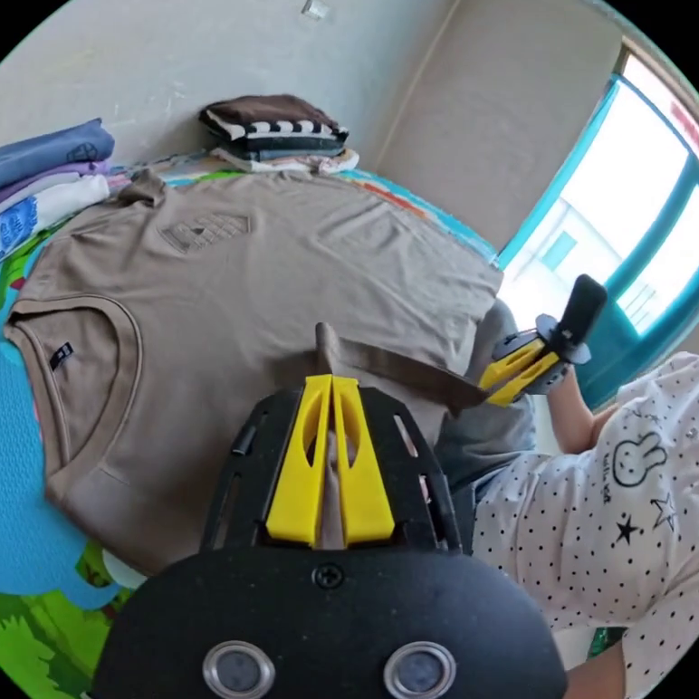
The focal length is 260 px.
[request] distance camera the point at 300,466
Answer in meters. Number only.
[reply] 0.074
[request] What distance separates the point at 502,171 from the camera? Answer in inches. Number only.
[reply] 48.4
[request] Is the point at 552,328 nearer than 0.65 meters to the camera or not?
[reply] yes
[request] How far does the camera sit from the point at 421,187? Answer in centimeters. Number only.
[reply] 158.0
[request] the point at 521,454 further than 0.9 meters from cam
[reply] no
